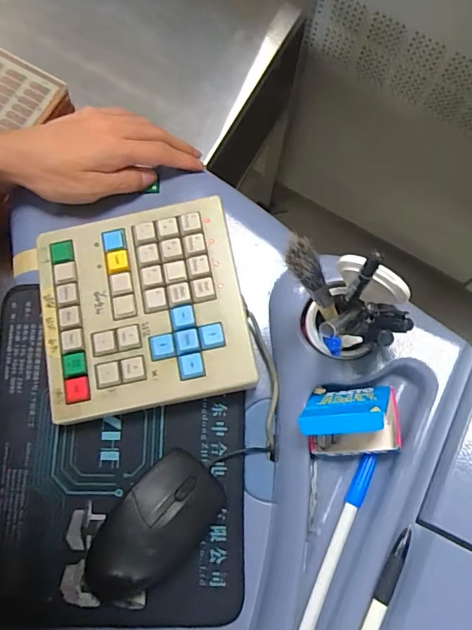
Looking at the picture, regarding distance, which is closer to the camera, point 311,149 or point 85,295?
point 85,295

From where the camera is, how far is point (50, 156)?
0.382 m

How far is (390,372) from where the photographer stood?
0.334 meters

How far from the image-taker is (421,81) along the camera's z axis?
68.2 cm

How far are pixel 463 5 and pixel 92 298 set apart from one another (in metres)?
0.556

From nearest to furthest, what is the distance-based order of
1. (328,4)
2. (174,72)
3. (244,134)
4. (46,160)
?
(46,160)
(174,72)
(328,4)
(244,134)

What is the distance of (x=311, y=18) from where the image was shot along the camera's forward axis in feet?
2.230

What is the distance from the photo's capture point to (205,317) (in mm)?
360

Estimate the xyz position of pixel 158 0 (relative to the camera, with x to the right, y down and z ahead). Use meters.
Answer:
(-0.100, -0.405, 0.603)

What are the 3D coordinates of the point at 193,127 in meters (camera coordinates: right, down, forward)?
(-0.050, -0.220, 0.552)

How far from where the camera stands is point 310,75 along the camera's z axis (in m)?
0.764

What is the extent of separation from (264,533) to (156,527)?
0.083 m

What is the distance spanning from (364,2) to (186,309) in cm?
53.0

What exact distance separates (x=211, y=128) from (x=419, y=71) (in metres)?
0.340

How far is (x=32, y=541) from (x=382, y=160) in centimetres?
77.3

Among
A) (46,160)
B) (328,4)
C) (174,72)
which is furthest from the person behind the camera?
(328,4)

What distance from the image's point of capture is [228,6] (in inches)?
24.23

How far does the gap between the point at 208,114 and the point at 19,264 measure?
28.6 cm

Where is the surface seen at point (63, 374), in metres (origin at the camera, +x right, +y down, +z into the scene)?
(-0.129, 0.044, 0.351)

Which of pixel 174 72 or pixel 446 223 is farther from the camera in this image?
pixel 446 223

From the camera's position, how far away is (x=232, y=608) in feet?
1.102

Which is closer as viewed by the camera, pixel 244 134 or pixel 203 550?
pixel 203 550

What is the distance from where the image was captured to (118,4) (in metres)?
0.598
